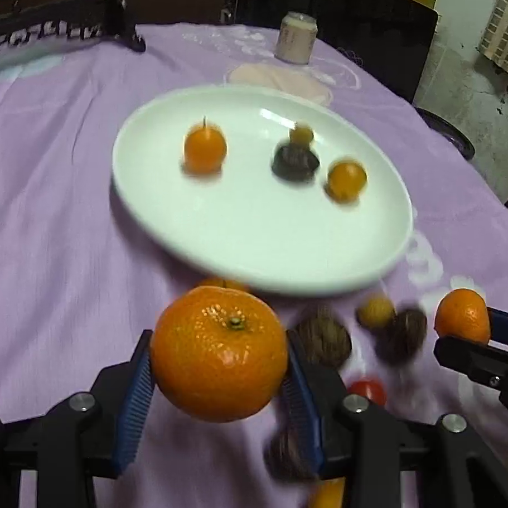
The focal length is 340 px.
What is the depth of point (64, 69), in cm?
42.1
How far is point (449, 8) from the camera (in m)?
1.04
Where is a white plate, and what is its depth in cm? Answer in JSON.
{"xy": [250, 227], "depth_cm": 25.6}
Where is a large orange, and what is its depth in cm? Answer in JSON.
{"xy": [218, 358], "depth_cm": 9.3}
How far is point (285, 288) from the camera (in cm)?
19.2
